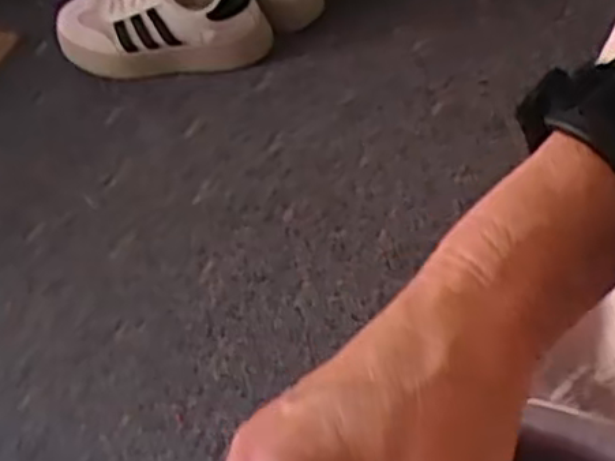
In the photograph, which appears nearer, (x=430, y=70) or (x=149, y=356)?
(x=149, y=356)

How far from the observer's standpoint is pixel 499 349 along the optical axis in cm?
23.1

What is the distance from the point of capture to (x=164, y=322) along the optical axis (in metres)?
0.89

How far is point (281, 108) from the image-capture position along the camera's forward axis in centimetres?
104.4

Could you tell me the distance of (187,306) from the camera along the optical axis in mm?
908

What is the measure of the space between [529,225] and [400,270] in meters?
0.65

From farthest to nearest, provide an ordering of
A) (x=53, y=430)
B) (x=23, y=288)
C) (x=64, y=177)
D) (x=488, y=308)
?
1. (x=64, y=177)
2. (x=23, y=288)
3. (x=53, y=430)
4. (x=488, y=308)

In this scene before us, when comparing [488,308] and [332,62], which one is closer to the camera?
[488,308]

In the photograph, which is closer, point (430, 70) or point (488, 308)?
point (488, 308)

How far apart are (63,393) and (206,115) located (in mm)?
362

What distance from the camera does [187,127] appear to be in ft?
3.43

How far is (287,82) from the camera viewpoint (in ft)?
3.54

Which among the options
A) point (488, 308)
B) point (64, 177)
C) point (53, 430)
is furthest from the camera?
point (64, 177)

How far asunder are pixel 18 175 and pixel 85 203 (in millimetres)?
102

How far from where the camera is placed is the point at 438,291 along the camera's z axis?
238mm

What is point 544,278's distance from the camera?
0.781ft

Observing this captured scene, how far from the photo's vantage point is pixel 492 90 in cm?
104.3

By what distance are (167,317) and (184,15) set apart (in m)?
0.37

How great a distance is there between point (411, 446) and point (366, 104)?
84.9cm

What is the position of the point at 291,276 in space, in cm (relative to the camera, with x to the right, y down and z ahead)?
(-1.6, 4.5, 90.3)

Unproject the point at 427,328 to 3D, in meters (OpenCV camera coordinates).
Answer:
(0.031, 0.025, 0.231)

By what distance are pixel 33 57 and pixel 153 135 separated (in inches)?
8.77

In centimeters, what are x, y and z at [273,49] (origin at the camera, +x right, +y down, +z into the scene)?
(-4.2, -22.3, 113.6)
